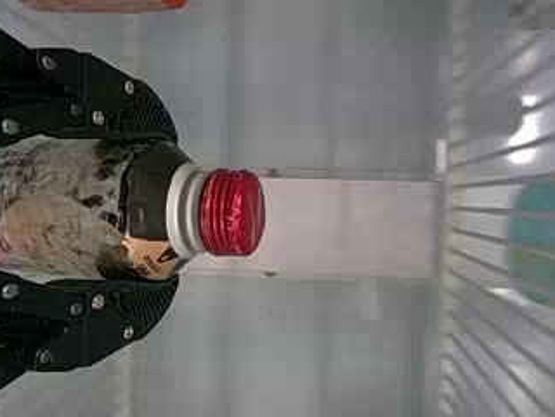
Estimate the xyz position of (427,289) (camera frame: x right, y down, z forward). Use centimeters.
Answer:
(13.2, 7.1, 32.4)

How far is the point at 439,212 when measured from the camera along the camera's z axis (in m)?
0.309

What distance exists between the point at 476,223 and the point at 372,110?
0.134 m

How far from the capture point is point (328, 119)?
0.336m

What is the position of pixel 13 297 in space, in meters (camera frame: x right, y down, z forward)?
(-0.068, 0.023, 0.100)

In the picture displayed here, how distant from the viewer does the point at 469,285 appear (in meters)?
0.264

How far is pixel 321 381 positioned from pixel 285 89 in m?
0.267

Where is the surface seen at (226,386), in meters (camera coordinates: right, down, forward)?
(-0.047, 0.167, 0.356)

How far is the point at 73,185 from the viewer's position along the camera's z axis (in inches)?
5.88

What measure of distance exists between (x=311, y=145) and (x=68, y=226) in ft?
0.749

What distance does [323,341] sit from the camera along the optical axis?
0.340 metres

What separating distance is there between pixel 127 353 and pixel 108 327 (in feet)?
0.873

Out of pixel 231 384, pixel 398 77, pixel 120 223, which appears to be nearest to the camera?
pixel 120 223

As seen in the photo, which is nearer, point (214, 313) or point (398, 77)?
point (398, 77)

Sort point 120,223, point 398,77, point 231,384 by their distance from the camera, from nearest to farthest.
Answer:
1. point 120,223
2. point 398,77
3. point 231,384

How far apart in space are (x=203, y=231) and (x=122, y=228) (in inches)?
1.18

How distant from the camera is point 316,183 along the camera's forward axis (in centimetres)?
33.2

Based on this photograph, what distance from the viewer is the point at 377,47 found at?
0.326m

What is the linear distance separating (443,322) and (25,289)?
0.297 metres

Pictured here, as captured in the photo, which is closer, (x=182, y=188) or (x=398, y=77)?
(x=182, y=188)

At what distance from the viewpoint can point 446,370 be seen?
0.297m

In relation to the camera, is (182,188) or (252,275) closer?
(182,188)

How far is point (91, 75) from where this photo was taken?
0.424 ft
